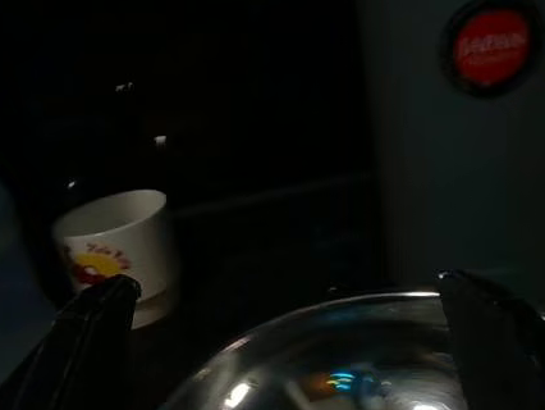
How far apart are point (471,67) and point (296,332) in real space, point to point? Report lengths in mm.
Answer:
160 mm
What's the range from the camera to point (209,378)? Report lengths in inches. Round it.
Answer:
8 in
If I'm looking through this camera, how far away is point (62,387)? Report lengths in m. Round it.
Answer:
0.07 m
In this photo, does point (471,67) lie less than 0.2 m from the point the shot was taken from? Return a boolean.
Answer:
False
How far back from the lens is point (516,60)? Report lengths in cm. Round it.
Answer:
27 cm
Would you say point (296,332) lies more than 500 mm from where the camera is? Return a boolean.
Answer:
False
